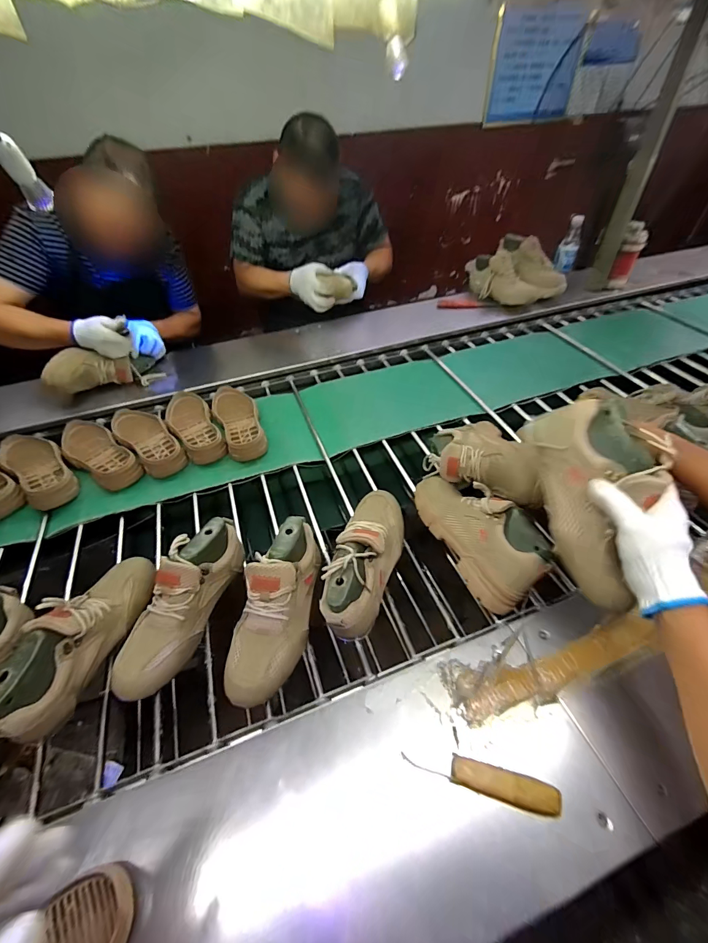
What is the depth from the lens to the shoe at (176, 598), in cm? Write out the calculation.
Opposite edges: (225, 518), (123, 702)
Actual size across the view ~ 30.8 cm
Apparent size = sqrt((225 - 123)**2 + (702 - 518)**2) = 210 px
Focal length ~ 390 px
Depth = focal length * actual size / apparent size = 390 * 30.8 / 210 = 57.2 cm
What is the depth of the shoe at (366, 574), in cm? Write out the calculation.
Opposite edges: (390, 492), (335, 635)
Actual size across the view ~ 24.0 cm
Apparent size = sqrt((390 - 335)**2 + (635 - 492)**2) = 153 px
Depth = focal length * actual size / apparent size = 390 * 24.0 / 153 = 61.2 cm
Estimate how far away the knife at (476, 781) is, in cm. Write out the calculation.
Opposite edges: (401, 752), (562, 805)
Actual size across the view ~ 18.6 cm
Apparent size = sqrt((562 - 401)**2 + (805 - 752)**2) = 169 px
Depth = focal length * actual size / apparent size = 390 * 18.6 / 169 = 42.9 cm
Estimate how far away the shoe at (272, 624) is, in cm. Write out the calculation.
Opposite edges: (294, 516), (255, 707)
Actual size across the view ~ 28.0 cm
Apparent size = sqrt((294 - 255)**2 + (707 - 516)**2) = 195 px
Depth = focal length * actual size / apparent size = 390 * 28.0 / 195 = 56.0 cm
